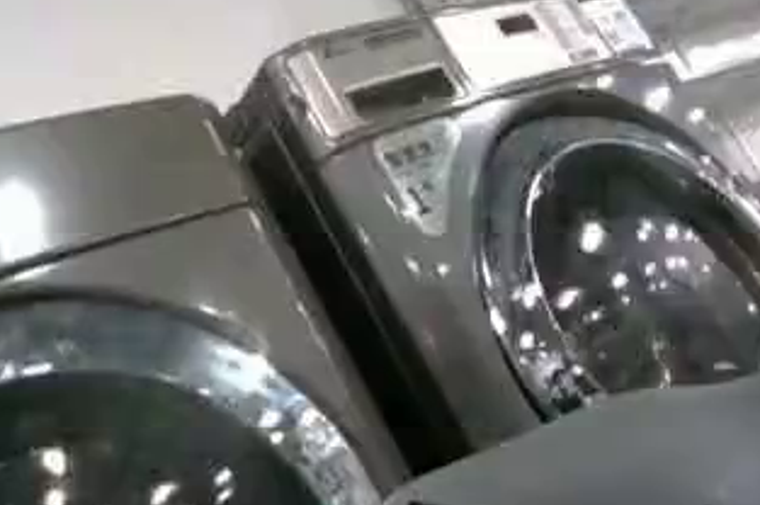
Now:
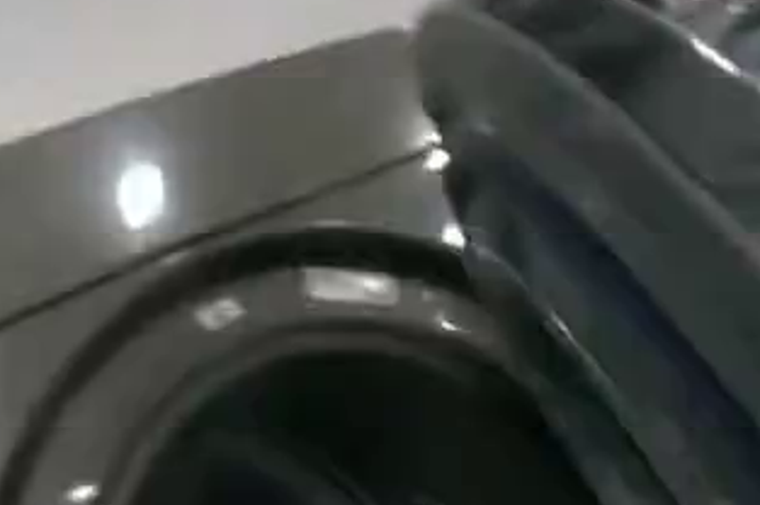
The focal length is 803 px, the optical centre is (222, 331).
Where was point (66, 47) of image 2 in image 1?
out of view
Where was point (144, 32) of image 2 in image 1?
out of view
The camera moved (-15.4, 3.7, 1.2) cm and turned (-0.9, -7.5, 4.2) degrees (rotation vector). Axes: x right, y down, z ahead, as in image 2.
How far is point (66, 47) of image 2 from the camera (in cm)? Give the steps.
Match in image 1: out of view, so can't triangulate
Depth by eye ~ 179.3 cm
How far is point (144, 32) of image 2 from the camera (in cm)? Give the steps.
Match in image 1: out of view, so can't triangulate
Depth by eye ~ 186.4 cm
